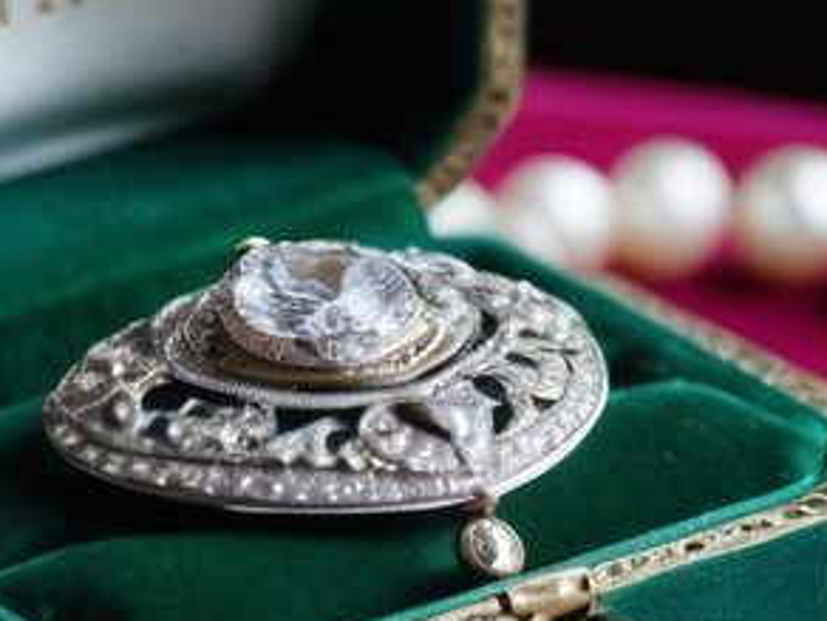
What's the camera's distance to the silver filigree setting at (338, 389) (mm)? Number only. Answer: 349
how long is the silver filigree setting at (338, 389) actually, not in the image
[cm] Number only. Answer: 2.9
